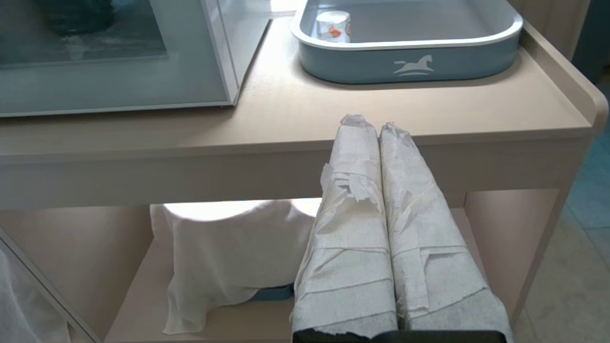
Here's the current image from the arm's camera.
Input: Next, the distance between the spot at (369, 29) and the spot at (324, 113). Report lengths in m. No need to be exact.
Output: It's about 0.31 m.
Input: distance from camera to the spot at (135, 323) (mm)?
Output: About 894 mm from the camera.
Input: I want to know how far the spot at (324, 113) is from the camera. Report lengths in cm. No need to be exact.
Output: The spot at (324, 113) sits about 52 cm away.
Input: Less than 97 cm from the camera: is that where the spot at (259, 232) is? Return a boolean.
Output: True
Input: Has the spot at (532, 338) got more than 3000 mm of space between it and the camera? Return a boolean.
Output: False
